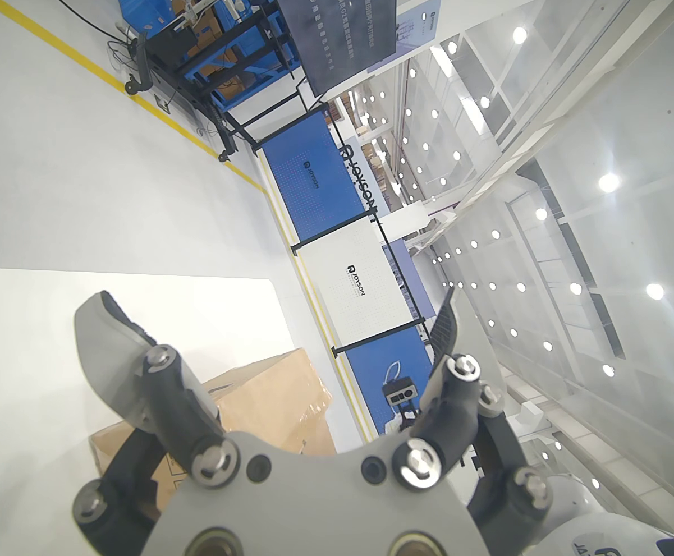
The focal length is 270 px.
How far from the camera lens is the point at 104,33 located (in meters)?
1.419

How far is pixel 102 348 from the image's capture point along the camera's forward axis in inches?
2.89

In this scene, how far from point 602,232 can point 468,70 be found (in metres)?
3.469

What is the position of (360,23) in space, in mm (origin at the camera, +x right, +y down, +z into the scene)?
(156, -1626, 1654)

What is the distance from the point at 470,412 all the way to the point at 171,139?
7.506ft

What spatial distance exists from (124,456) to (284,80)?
3.222 metres

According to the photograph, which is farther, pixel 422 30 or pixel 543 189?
pixel 543 189

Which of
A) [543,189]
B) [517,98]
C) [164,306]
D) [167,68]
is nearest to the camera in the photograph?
[164,306]

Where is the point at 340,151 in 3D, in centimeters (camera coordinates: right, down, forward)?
(4.9, -156.3, 330.7)

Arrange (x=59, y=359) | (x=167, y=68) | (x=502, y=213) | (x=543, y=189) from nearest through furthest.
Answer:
(x=59, y=359) → (x=167, y=68) → (x=543, y=189) → (x=502, y=213)

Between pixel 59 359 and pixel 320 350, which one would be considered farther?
pixel 320 350

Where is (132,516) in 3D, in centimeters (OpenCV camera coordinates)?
(-5.1, 6.0, 5.8)

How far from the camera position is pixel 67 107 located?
102.8cm

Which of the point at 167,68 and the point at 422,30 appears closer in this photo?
the point at 167,68

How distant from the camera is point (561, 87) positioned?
11.189 ft

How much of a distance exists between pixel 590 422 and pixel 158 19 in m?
8.683

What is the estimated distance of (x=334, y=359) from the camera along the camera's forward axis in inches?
128.16

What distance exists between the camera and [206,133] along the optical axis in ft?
7.611

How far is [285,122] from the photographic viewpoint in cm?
324.4

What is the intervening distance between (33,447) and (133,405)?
0.283 metres

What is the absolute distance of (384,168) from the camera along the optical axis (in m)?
7.021

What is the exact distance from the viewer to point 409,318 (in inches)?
119.94

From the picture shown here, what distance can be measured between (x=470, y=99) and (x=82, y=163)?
19.323 ft
